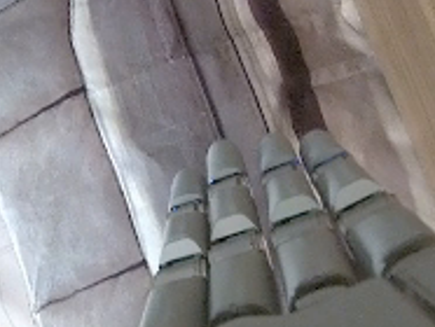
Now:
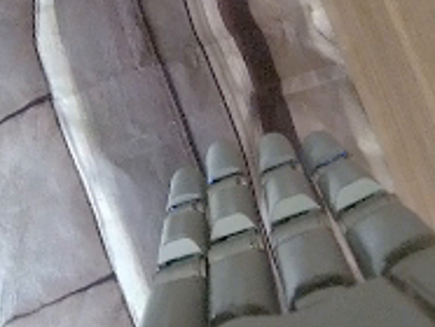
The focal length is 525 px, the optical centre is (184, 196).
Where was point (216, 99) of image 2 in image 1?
[245, 90]
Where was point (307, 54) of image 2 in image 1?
[336, 46]
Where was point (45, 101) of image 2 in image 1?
[79, 93]
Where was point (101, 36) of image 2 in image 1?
[134, 30]
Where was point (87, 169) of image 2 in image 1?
[119, 159]
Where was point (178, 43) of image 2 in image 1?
[208, 36]
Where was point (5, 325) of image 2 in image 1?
[40, 310]
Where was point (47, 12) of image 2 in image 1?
[82, 8]
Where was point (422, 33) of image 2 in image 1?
out of view
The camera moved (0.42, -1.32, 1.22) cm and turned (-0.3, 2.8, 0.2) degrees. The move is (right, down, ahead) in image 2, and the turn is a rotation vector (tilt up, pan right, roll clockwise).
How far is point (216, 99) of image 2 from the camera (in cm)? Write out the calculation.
Match in image 1: (245, 90)
Lens distortion: small, but non-square pixels can throw off triangulation
Estimated depth ≈ 54.8 cm
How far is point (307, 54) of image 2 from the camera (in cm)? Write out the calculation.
Match in image 1: (336, 46)
Lens distortion: small, but non-square pixels can throw off triangulation
Estimated depth ≈ 57.5 cm
